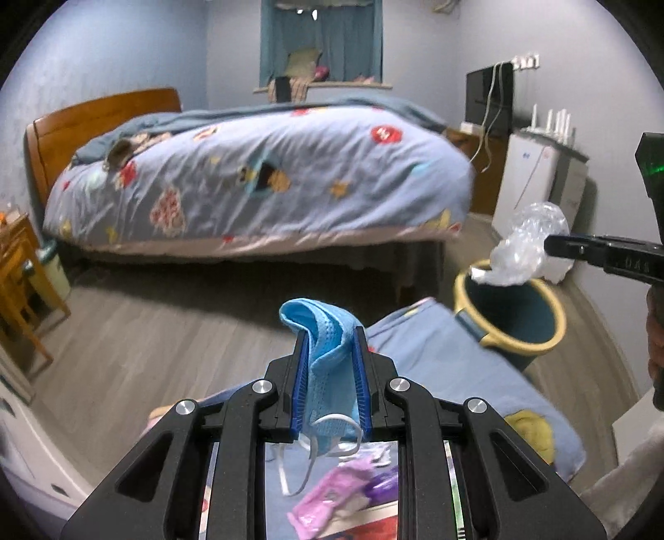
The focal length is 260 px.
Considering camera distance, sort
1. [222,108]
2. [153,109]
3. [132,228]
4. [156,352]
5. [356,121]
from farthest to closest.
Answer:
[222,108]
[153,109]
[132,228]
[156,352]
[356,121]

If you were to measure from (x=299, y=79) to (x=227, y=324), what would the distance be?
3021mm

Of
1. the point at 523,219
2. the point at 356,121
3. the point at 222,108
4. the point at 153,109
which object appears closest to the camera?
the point at 523,219

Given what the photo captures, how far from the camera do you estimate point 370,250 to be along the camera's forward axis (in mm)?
631

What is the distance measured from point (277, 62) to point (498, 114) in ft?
9.387

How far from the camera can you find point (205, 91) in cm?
237.4

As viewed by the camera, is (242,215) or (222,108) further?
(222,108)

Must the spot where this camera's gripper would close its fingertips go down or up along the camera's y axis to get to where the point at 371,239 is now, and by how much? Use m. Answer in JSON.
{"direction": "up", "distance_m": 0.109}

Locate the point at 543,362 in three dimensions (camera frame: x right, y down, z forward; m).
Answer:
(0.648, 0.271, 0.547)

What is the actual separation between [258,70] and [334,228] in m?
3.077

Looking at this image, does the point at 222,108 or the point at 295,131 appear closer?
the point at 295,131

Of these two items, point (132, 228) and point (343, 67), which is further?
point (343, 67)

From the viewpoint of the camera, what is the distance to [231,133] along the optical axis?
0.611m

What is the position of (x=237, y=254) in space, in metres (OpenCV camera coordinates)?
(-0.254, -0.052, 0.651)

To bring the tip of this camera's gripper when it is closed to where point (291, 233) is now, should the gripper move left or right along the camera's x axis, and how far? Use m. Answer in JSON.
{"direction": "left", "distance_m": 0.096}

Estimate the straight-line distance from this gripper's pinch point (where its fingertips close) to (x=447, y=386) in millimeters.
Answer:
273

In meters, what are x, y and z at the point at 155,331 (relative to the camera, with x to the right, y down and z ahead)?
(-0.571, 0.184, 0.669)

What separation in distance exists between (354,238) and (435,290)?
0.313 meters

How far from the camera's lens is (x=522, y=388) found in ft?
0.922

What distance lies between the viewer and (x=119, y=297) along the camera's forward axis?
0.783 metres

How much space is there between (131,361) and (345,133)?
877 mm

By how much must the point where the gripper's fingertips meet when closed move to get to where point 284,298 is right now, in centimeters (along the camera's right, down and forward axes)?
(-15.0, 4.3, 67.1)

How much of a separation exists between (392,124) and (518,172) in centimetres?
76.1

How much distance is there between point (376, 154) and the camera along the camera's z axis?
515 millimetres

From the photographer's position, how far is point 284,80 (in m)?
2.362

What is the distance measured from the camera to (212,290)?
825 millimetres

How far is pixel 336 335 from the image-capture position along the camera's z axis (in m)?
0.113
